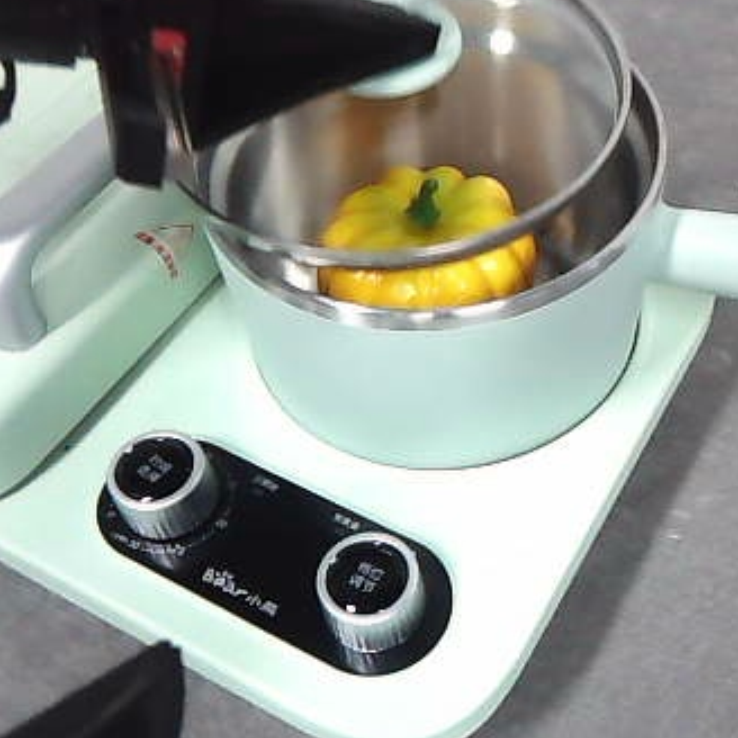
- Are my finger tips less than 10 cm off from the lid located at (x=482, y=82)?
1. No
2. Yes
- 1. No
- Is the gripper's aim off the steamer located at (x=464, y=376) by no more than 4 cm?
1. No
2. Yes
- 2. Yes
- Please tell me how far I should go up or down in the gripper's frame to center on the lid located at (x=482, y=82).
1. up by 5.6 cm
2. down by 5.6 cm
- 1. up by 5.6 cm
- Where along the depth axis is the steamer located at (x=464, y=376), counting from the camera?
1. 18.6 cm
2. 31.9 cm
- 2. 31.9 cm
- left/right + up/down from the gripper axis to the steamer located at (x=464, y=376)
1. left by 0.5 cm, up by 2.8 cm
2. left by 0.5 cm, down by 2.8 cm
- 2. left by 0.5 cm, down by 2.8 cm
